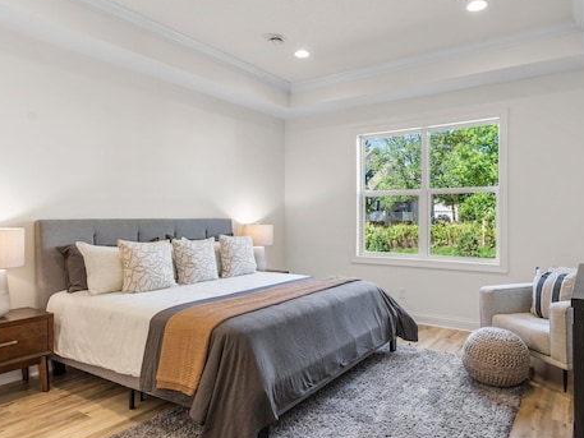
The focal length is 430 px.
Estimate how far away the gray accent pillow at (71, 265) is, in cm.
321.1
